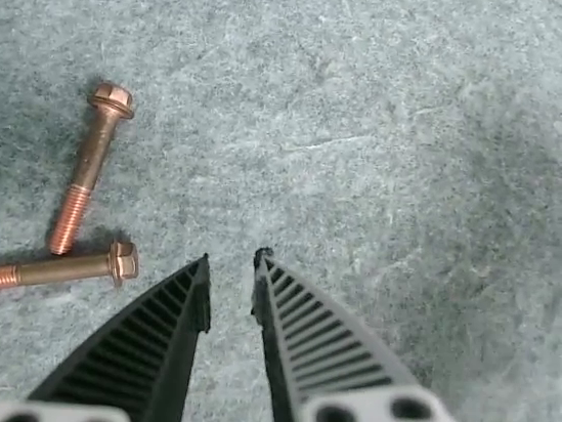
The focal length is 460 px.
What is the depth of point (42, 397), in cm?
8.0
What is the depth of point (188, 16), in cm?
22.4
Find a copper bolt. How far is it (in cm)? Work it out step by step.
Position in the image: (113, 100)
Opposite edges: (56, 223), (120, 87)
Size in the image = sqrt((120 - 56)^2 + (223 - 87)^2) = 150 px
Actual size: about 6.3 cm
Distance from the camera = focal length * actual size / size in the image = 460 * 6.3 / 150 = 19.3 cm
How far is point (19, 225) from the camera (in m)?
0.195
